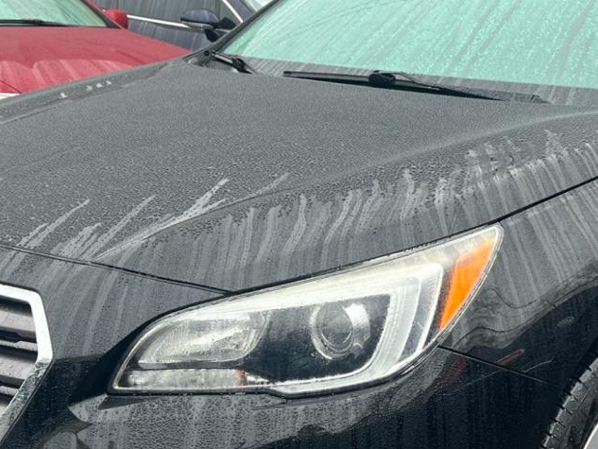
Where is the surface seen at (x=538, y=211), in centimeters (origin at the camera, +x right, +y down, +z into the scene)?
(44, -2, 213)

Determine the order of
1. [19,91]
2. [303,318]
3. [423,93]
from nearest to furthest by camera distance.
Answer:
[303,318], [423,93], [19,91]

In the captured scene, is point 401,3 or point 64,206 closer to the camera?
point 64,206

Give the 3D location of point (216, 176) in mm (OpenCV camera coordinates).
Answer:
(-153, -90, 2253)

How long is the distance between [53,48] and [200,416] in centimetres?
420

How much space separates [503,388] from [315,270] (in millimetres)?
377

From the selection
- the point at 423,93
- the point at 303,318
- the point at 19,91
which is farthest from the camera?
the point at 19,91

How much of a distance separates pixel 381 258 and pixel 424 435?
0.30 m

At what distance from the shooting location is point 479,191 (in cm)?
211

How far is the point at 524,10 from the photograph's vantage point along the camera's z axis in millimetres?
2951

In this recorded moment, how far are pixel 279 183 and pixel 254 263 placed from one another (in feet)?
0.86

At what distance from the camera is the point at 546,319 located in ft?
6.68

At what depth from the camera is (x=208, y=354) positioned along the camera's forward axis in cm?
192

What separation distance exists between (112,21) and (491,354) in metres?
5.23

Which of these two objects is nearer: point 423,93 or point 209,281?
point 209,281

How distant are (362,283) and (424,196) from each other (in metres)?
0.23

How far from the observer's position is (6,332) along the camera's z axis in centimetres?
200

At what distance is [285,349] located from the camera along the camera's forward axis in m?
1.90

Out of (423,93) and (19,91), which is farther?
(19,91)

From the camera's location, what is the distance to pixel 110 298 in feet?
6.43

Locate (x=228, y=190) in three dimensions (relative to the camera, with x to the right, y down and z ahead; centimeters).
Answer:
(-13, -6, 217)

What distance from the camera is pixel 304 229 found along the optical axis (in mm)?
2019

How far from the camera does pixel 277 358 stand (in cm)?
190
